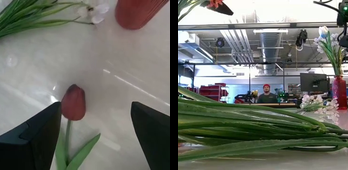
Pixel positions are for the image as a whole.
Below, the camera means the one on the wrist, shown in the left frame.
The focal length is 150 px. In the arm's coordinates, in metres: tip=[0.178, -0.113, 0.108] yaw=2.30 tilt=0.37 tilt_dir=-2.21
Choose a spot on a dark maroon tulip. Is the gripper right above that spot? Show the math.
Dark maroon tulip: pixel (73, 102)
Going straight down, the gripper lands at: (99, 96)
Offset right in the picture ≈ -0.034 m
Offset up in the picture ≈ -0.006 m
Picture right, in the arm's axes = (cos(yaw), sin(yaw)) = (cos(2.30), sin(2.30)) = (-0.666, 0.746)
Picture up, in the arm's axes = (-sin(yaw), cos(yaw)) = (-0.746, -0.666)
Move = offset right · picture right + offset up · picture up = -0.034 · (-0.666, 0.746) + (-0.006) · (-0.746, -0.666) = (0.027, -0.021) m
New position = tip + move = (0.178, -0.113) + (0.027, -0.021) = (0.205, -0.134) m
Distance to move = √(0.027² + (-0.021)²) = 0.034 m
Lined up (within 0.02 m)? 0.034 ≥ 0.02, so no
